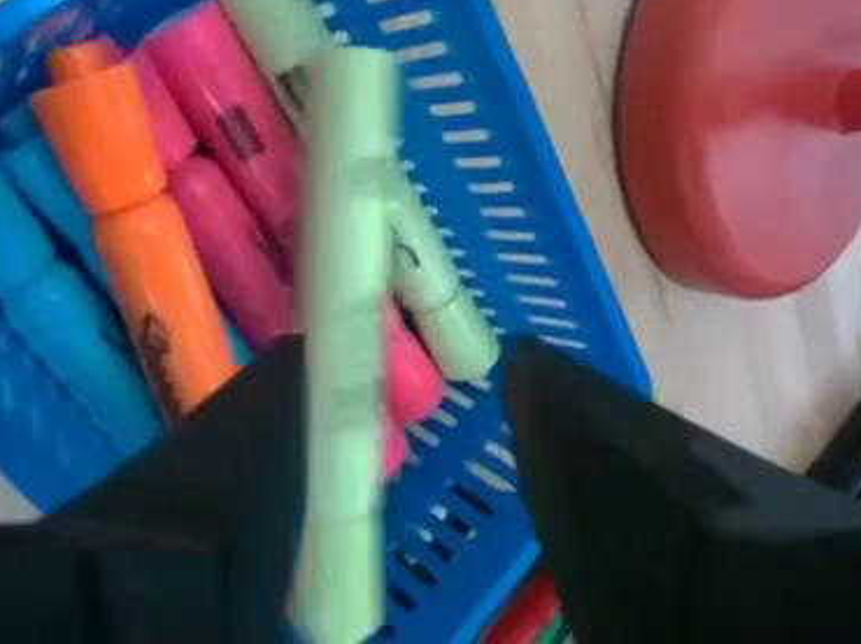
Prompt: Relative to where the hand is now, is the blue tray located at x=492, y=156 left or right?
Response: Right

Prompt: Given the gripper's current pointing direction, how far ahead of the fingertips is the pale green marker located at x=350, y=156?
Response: 4.3 cm

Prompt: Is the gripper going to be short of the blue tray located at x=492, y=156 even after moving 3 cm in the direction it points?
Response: Yes

